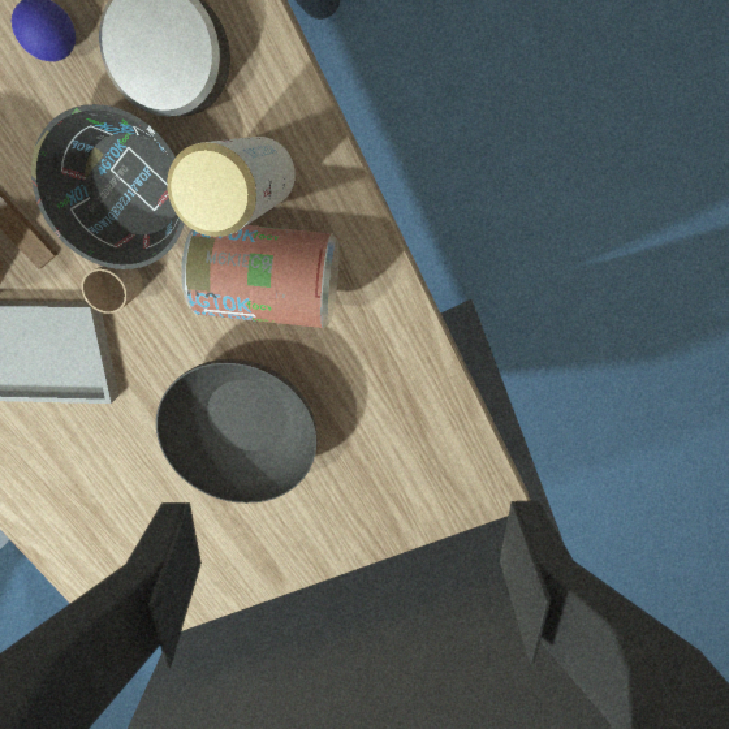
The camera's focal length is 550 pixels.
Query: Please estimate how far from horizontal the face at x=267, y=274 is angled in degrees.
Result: 17°
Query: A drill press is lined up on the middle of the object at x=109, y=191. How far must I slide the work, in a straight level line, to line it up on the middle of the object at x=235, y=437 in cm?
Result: 22 cm
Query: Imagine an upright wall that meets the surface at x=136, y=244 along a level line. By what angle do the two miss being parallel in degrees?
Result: 23°
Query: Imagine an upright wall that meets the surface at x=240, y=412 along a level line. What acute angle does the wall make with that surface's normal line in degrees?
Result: 0°
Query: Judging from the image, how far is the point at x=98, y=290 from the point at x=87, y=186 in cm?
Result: 9 cm
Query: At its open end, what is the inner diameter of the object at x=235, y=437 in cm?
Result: 14 cm
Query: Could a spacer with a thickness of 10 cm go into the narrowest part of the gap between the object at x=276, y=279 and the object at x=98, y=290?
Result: No
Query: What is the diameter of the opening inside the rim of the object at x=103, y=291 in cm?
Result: 3 cm
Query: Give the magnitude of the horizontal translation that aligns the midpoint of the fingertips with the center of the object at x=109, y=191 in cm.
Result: 21 cm
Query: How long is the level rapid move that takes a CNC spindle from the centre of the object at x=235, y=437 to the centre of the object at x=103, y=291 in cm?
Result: 16 cm
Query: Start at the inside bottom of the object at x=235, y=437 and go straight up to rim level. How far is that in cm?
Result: 4 cm
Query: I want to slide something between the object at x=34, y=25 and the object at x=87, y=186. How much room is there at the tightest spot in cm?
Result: 4 cm
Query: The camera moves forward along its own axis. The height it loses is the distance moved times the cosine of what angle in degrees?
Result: 24°
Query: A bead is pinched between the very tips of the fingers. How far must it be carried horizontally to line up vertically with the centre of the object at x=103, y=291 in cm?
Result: 24 cm
